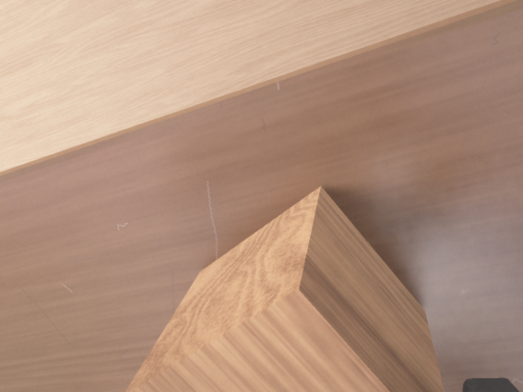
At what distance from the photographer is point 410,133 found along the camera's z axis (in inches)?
4.38

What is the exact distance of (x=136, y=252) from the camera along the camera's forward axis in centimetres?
14.5

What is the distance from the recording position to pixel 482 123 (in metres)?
0.107

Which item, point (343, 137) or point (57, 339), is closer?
point (343, 137)

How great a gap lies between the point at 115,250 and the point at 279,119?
76mm

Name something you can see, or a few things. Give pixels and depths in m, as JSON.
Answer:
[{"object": "cube", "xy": [294, 331], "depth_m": 0.079}]

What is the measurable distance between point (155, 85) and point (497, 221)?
767 millimetres

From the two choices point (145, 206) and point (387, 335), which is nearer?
point (387, 335)

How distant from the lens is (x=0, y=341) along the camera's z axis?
0.586ft

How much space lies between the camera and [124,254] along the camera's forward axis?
147mm

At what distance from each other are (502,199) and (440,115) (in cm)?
2.9

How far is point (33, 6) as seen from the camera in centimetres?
79.0

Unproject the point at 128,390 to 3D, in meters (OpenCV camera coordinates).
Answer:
(-0.030, 0.045, 0.096)

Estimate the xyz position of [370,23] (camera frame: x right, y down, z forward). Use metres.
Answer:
(0.180, -0.283, 0.683)

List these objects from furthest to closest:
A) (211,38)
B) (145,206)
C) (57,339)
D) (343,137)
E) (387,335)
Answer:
(211,38) → (57,339) → (145,206) → (343,137) → (387,335)

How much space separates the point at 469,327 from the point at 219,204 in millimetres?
87

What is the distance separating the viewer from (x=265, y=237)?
0.120 metres

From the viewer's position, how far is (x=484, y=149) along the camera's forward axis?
109 millimetres
